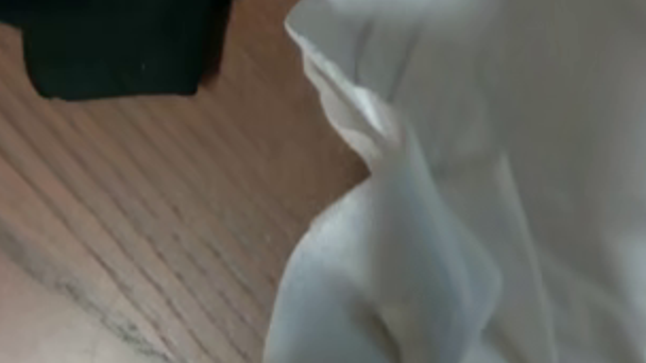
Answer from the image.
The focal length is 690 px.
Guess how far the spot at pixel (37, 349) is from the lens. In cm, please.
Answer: 21.1
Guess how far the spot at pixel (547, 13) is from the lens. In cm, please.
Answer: 21.8
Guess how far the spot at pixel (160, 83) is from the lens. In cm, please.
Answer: 19.7
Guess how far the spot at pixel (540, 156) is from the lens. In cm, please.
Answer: 21.8
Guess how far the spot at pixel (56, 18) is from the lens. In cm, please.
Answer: 18.3
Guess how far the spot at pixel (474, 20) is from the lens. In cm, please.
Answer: 21.6
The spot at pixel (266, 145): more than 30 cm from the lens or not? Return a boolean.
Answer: False
